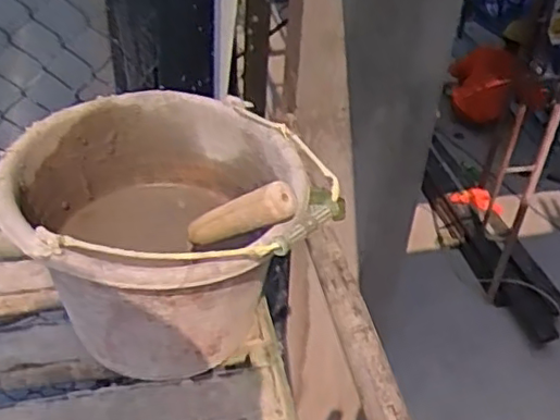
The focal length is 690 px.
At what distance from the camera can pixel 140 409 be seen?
668 millimetres

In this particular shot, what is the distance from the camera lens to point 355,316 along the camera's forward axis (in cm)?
76.7

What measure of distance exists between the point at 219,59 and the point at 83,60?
21.0 centimetres

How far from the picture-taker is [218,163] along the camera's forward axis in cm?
77.5

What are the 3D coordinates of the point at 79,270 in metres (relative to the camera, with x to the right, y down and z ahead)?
(-0.157, 0.047, 0.548)

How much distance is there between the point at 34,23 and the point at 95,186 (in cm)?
40.0

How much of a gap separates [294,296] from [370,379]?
136.4cm

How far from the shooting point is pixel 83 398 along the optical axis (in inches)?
26.69

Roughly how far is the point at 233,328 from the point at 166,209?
17.8 cm

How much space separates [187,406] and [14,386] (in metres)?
0.17

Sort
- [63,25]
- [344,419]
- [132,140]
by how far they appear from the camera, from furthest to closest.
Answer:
[344,419], [63,25], [132,140]

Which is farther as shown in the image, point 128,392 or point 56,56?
point 56,56

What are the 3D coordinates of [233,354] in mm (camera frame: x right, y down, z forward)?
(-50, 153, 737)

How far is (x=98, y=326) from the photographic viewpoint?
64.8 centimetres

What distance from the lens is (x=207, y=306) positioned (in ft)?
2.00

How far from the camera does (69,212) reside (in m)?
0.75

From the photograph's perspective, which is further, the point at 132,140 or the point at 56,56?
the point at 56,56

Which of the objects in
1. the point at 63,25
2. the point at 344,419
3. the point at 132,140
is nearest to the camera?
the point at 132,140

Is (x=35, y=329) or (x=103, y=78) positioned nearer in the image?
(x=35, y=329)

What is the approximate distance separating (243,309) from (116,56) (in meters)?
0.60

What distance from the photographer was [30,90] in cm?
109.7

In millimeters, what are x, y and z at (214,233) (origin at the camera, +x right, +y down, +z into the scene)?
(-59, 21, 631)

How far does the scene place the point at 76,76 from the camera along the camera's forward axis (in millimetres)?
1096
